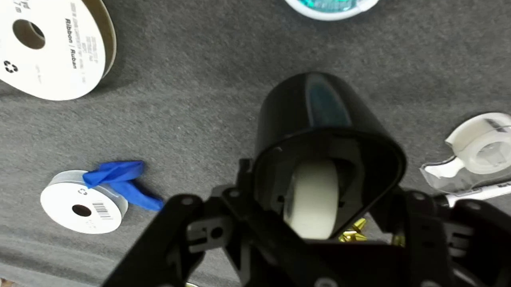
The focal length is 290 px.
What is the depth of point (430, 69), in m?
0.224
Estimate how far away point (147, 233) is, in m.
0.096
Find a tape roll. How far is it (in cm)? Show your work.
Pixel: (86, 209)
Edges: (50, 183), (117, 227)
Span in the image = sqrt((117 - 50)**2 + (227 - 183)**2) = 80 px
Actual span ~ 8.3 cm
Distance from the camera = focal length * actual span / span in the image = 290 * 8.3 / 80 = 30.1 cm
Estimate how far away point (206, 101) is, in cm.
24.9
